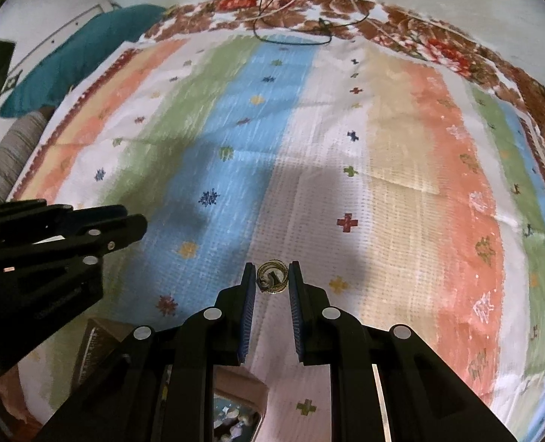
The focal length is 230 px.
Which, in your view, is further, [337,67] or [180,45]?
[180,45]

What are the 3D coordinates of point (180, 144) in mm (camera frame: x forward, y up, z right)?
(272, 99, -119)

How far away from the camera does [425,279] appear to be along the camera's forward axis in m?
0.18

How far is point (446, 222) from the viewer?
7.99 inches

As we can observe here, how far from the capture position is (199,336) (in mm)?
66

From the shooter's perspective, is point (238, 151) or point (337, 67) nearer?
point (238, 151)

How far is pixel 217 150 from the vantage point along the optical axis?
0.855 feet

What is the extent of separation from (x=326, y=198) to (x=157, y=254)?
179 millimetres

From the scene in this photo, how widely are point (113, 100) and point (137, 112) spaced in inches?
5.03

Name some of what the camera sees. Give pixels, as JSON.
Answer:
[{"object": "gold ring", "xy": [271, 281]}]

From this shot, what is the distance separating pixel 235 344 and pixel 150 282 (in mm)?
168

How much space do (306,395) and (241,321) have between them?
133mm

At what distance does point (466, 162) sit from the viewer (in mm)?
240

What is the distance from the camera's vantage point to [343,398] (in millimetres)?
44

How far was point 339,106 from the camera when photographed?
0.920ft

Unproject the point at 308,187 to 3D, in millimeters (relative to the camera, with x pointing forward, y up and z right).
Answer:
(229, 34, 36)

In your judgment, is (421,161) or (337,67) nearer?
(421,161)

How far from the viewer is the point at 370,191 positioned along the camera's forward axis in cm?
22.2
